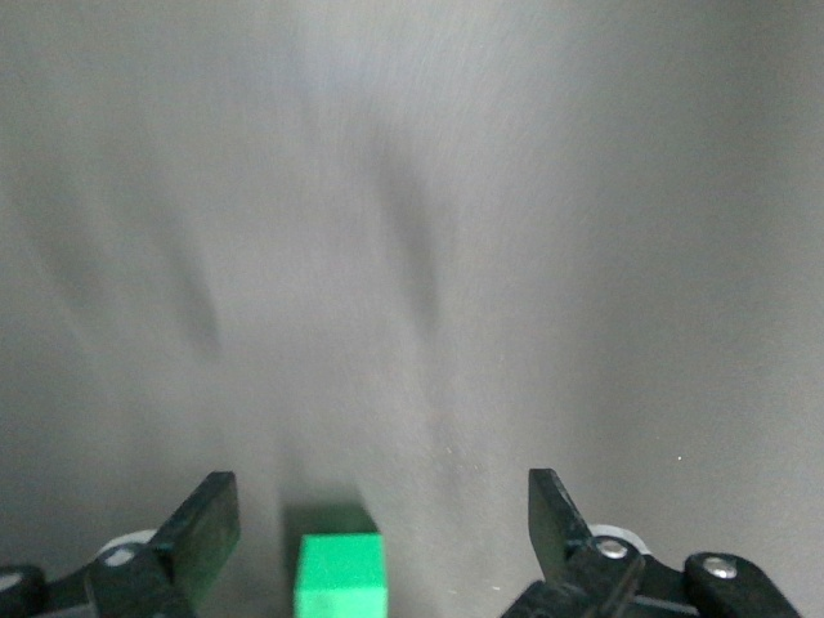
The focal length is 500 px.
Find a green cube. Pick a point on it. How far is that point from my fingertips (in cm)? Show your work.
Where the fingertips would meet: pixel (384, 503), depth ≈ 16.4 cm
Green cube: pixel (341, 577), depth ≈ 20.5 cm
Ahead = object depth − fingertip depth = 20.5 − 16.4 = 4.1 cm
Right of the fingertips ≈ -2.0 cm
Down from the fingertips ≈ 4.6 cm
Distance = √(ahead² + right² + down²) = √(4.1² + (-2.0)² + 4.6²) = 6.5 cm
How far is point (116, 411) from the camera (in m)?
0.204
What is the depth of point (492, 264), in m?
0.213
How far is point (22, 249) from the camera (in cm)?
18.6
